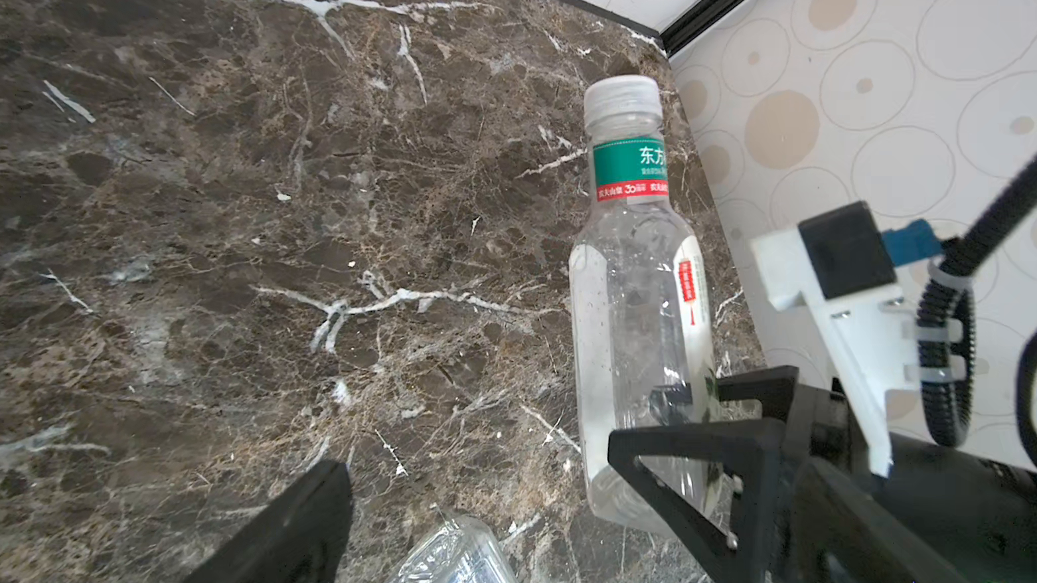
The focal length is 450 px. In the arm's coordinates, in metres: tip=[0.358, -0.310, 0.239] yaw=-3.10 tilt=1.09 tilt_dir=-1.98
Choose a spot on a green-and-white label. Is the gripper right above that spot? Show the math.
Green-and-white label: at (629, 163)
Spot straight below the gripper: (301, 480)
Error right in the image ≈ 0.073 m
Error up in the image ≈ 0.130 m
Image right, in the arm's axes = (cos(yaw), sin(yaw)) = (cos(-3.10), sin(-3.10)) = (-0.999, -0.042)
Image up, in the arm's axes = (-sin(yaw), cos(yaw)) = (0.042, -0.999)
Move = error right · image right + error up · image up = 0.073 · (-0.999, -0.042) + 0.130 · (0.042, -0.999) = (-0.067, -0.133) m
Target = tip + move = (0.358, -0.310) + (-0.067, -0.133) = (0.291, -0.443) m
Length of the move = √((-0.067)² + (-0.133)²) = 0.149 m
Lined up (within 0.02 m)? 0.149 ≥ 0.02, so no
